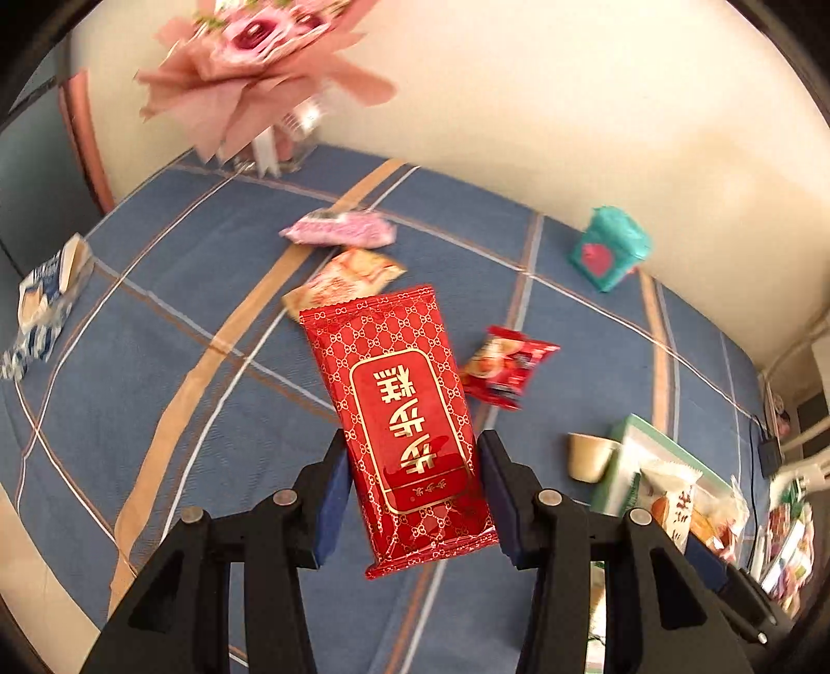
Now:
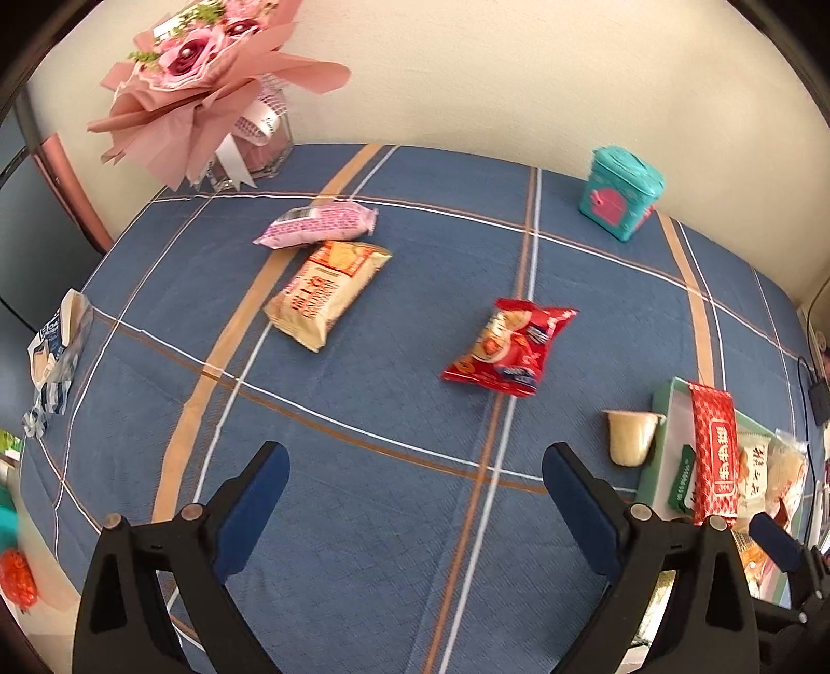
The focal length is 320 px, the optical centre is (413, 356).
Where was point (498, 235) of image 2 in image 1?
[497, 269]
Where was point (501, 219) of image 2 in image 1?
[501, 255]
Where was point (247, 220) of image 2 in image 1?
[268, 208]
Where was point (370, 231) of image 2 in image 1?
[389, 245]
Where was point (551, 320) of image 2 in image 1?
[536, 351]
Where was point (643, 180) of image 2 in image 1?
[632, 242]
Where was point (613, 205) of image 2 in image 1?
[602, 259]
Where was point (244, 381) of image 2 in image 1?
[252, 361]
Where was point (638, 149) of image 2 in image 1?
[635, 211]
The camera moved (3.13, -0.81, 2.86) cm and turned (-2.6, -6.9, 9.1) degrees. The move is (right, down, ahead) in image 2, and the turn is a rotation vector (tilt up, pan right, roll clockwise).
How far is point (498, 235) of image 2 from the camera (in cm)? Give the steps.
In image 1: (497, 269)
Lens distortion: too large to triangulate
Depth: about 28.2 cm
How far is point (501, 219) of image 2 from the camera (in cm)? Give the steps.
In image 1: (501, 255)
Lens distortion: too large to triangulate
Depth: about 29.4 cm
